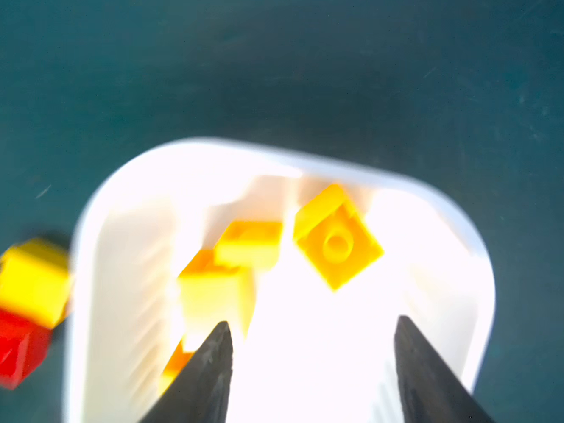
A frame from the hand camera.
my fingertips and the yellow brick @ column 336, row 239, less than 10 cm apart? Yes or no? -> yes
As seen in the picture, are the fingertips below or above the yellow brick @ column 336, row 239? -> below
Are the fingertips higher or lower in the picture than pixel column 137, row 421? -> higher
